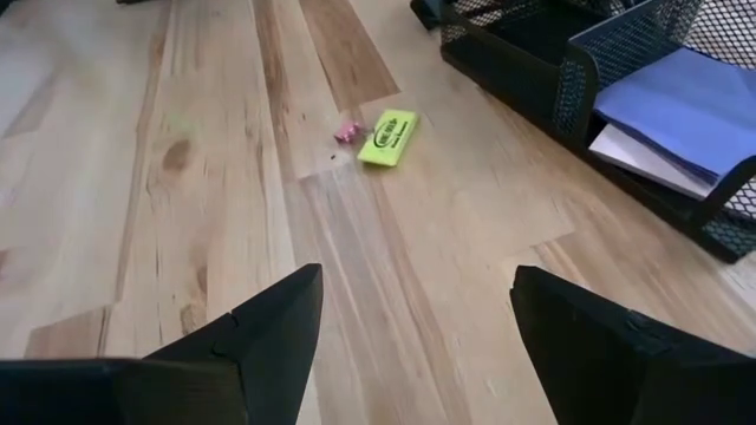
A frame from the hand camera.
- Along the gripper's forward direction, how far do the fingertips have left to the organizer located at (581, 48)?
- Around 84 mm to go.
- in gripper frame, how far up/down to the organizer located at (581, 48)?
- It's 64 mm up in the gripper's frame.
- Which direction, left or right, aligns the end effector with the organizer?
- Right, as far as I can tell.
